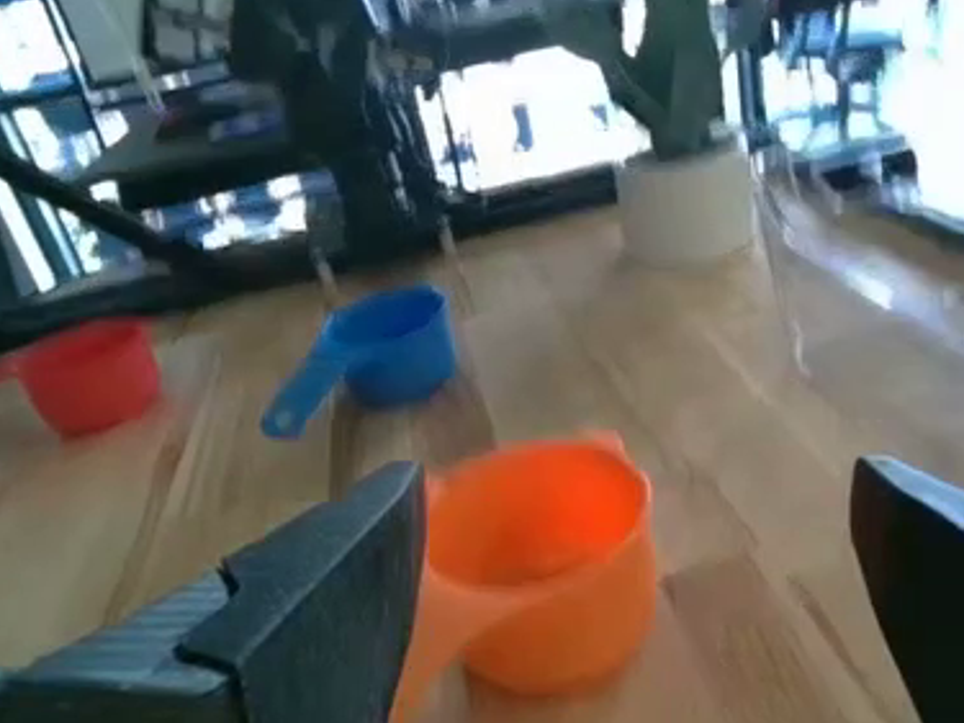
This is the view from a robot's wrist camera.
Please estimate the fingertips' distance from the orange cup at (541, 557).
About 22.9 cm
